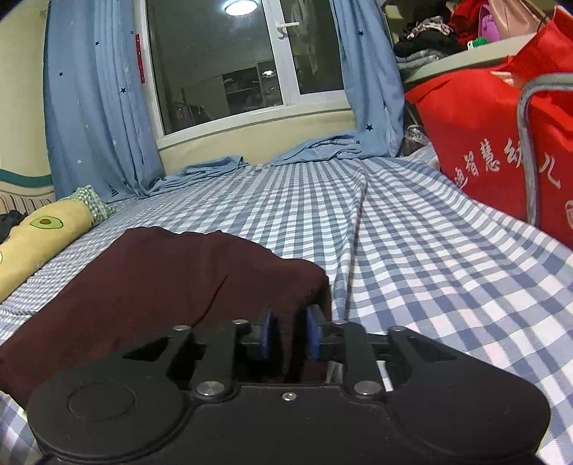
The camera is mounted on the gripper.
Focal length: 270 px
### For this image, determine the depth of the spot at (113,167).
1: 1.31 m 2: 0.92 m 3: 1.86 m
1

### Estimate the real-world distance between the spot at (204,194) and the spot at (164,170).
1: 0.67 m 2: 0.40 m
1

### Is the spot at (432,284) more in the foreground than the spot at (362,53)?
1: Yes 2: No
1

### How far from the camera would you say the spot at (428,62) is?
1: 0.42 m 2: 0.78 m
2

